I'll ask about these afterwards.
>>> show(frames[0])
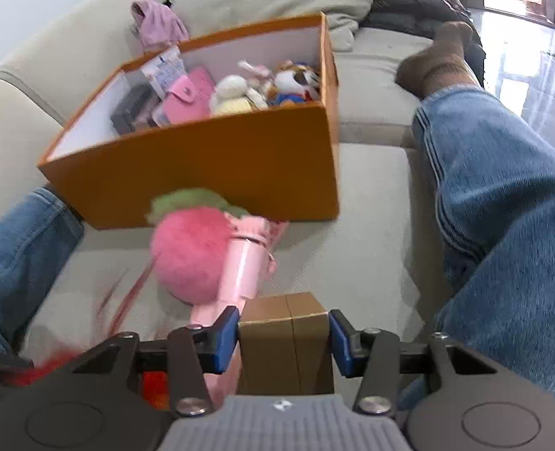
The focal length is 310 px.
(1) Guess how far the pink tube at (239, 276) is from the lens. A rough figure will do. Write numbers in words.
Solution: nine inches
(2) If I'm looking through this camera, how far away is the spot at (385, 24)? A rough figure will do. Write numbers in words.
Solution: eighteen inches
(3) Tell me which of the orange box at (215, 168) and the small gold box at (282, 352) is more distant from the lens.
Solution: the orange box
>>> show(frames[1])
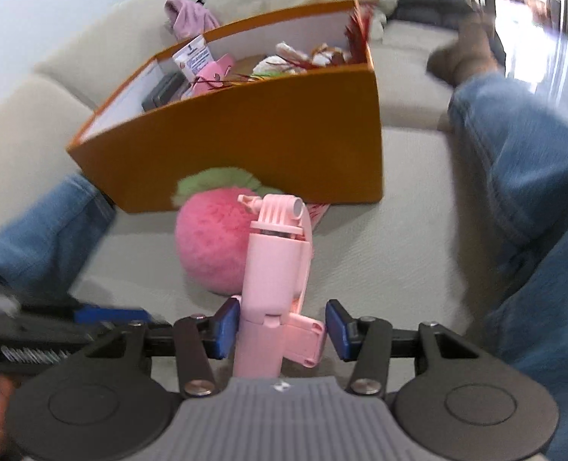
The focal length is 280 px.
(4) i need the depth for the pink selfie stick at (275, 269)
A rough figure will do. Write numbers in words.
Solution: five inches
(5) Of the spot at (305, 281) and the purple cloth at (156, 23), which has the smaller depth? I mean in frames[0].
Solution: the spot at (305, 281)
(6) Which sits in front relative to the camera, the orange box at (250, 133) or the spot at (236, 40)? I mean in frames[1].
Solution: the orange box at (250, 133)
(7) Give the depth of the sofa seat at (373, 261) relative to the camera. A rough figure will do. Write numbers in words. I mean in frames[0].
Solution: ten inches
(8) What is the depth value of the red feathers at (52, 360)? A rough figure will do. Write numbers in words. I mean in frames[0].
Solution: ten inches
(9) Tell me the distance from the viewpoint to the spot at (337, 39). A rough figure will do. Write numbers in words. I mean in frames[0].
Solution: seventeen inches
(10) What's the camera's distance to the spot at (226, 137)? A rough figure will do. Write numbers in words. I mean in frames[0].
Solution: eight inches
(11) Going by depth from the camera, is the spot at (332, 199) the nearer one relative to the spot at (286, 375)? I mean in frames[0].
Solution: no
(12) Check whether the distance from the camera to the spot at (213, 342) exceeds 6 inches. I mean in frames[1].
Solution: no
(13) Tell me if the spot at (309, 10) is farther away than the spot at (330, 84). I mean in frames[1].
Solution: yes
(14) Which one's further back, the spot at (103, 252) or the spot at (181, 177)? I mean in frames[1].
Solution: the spot at (103, 252)
